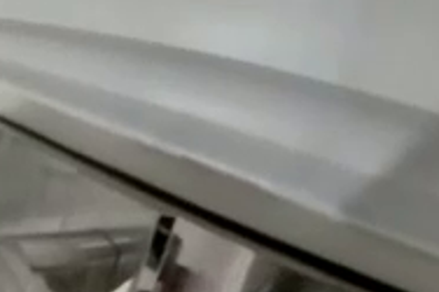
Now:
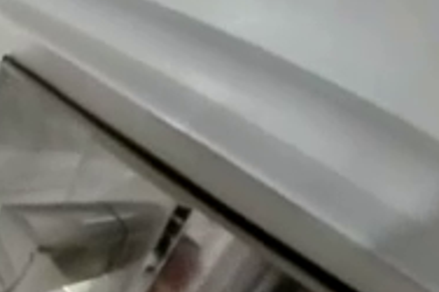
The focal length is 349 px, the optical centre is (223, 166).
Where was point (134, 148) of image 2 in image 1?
[121, 176]
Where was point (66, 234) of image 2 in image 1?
[61, 258]
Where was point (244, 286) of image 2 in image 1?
[248, 291]
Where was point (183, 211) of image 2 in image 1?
[167, 220]
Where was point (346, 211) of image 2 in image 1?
[317, 186]
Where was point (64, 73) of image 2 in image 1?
[49, 120]
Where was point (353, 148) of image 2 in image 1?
[310, 124]
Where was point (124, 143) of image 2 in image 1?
[112, 174]
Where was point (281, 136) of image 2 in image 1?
[243, 129]
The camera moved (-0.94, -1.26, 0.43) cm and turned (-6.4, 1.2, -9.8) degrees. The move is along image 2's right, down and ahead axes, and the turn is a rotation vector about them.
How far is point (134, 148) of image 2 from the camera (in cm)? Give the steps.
Same point in image 1: (121, 176)
Lens distortion: small
Corrected for the turn = (121, 176) rotated by (6.4, -1.2, 9.8) degrees = (116, 119)
Shift in y = 119 - 148 = -29 px
Pixels from centre = 119 - 166 = -47 px
Depth = (focal length * move down - pixels from centre * move ahead) / shift = (349 * (-1.26) - (-47) * 0.43) / (-29) = (-439.74 - (-20.21)) / (-29) = -419.53 / (-29) = 14.5 cm
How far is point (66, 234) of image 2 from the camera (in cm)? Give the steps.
Same point in image 1: (61, 258)
Lens distortion: too large to triangulate
Estimated depth ~ 10.1 cm
